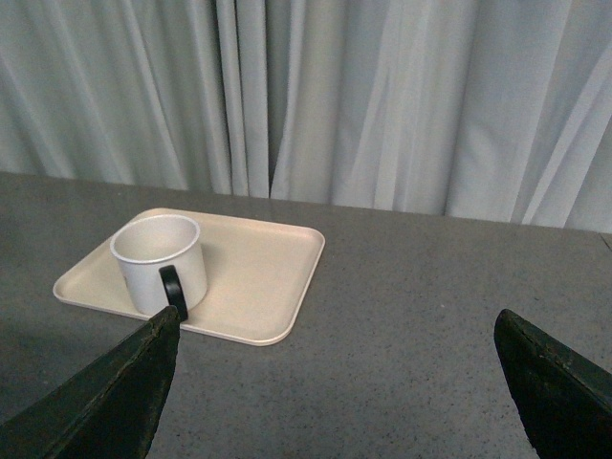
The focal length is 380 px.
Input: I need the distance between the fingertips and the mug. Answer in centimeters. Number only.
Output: 39.4
